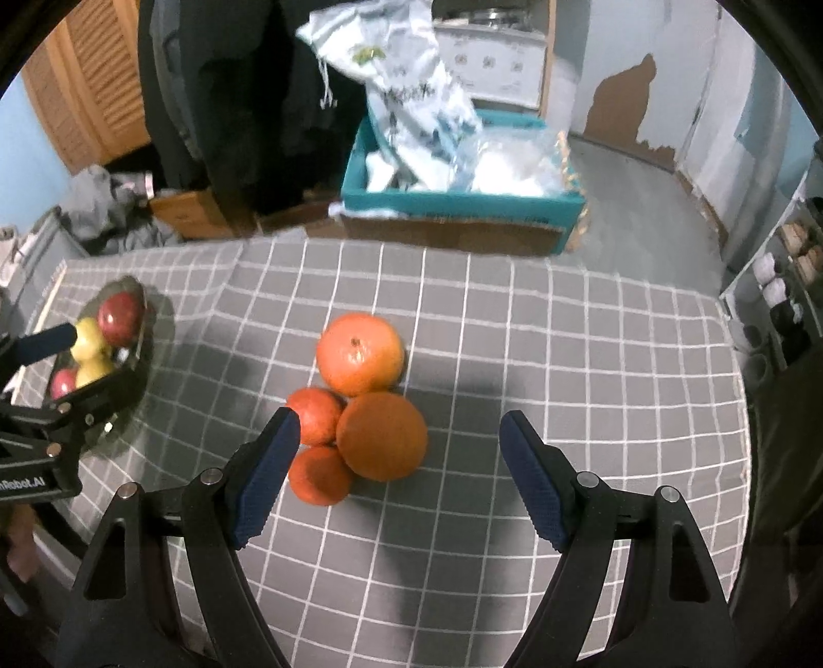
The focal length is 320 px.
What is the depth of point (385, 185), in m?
0.455
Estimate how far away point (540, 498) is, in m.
0.072
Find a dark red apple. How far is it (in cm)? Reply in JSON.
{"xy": [127, 326], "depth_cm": 26.8}
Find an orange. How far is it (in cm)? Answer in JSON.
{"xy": [381, 432], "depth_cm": 19.3}
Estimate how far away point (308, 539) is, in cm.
19.9
